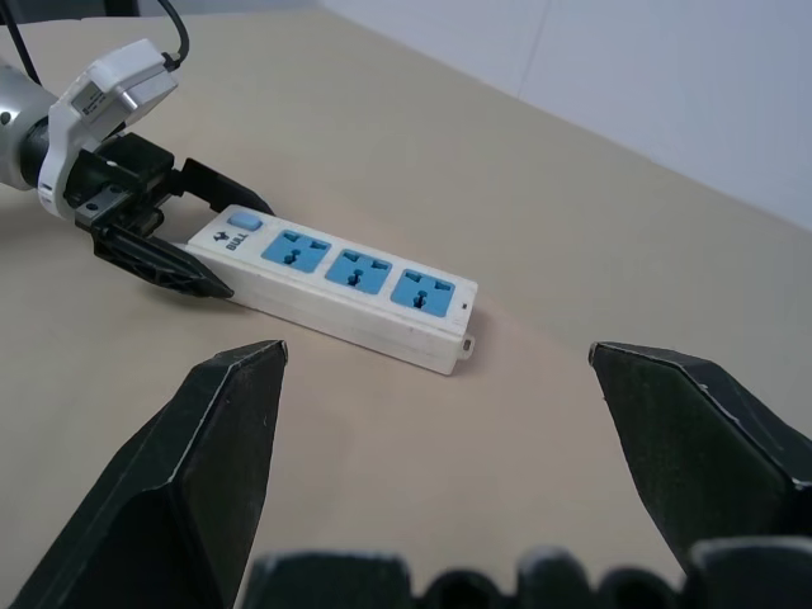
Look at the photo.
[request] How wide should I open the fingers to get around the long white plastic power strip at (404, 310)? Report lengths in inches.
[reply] roughly 2.4in
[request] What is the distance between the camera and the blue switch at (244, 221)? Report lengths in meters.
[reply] Roughly 0.322m.
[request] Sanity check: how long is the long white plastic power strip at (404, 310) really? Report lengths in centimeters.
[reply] around 17.4cm
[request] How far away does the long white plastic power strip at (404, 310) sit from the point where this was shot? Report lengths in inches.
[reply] Its depth is about 11.7in.
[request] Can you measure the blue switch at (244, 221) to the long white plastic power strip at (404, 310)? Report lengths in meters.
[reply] Approximately 0.119m.
